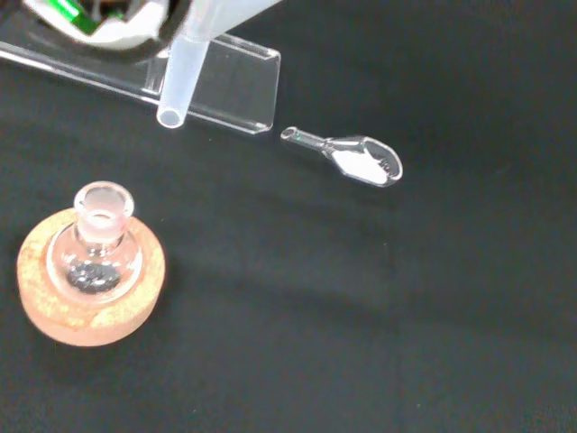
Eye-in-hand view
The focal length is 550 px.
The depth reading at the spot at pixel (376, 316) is forty centimetres.
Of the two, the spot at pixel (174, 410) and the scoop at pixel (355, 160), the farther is the scoop at pixel (355, 160).
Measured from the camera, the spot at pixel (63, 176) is thirty-seven centimetres away.
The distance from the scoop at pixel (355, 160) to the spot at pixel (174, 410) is twenty-five centimetres.
